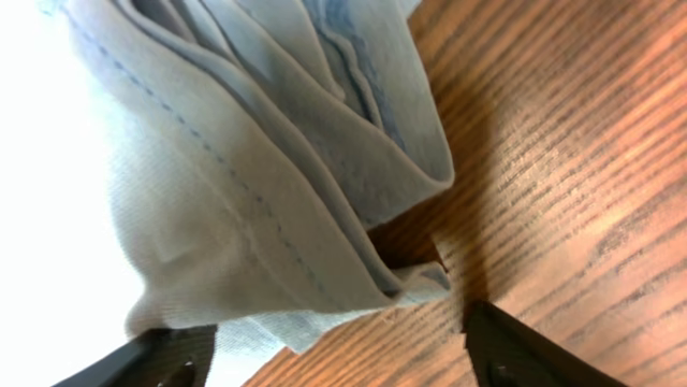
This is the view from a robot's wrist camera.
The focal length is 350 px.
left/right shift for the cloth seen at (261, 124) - 1.5 cm left
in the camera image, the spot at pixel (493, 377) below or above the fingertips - below
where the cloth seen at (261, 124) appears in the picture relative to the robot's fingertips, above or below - above
